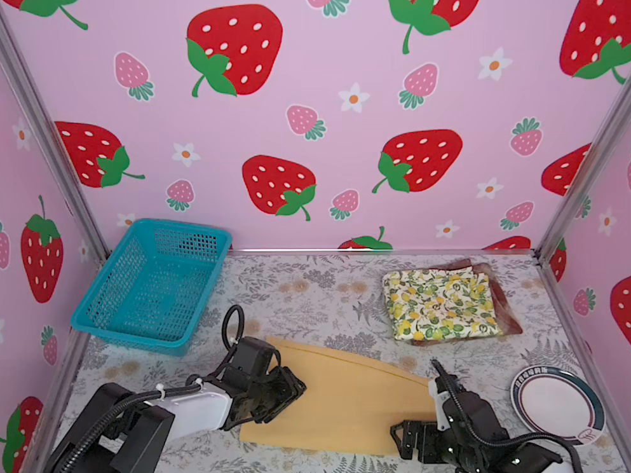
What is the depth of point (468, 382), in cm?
100.0
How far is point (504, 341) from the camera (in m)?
1.07
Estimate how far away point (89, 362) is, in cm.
103.1
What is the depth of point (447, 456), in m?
0.74
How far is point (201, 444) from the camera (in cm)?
91.0
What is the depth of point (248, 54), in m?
0.89
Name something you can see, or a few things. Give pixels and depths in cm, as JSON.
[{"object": "red plaid skirt", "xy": [508, 323], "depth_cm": 107.6}, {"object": "teal plastic basket", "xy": [152, 293], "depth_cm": 115.8}]
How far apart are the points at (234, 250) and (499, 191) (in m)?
0.70
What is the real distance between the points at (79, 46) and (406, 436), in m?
0.92
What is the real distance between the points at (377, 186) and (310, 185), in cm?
16.2
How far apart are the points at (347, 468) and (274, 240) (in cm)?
61.1
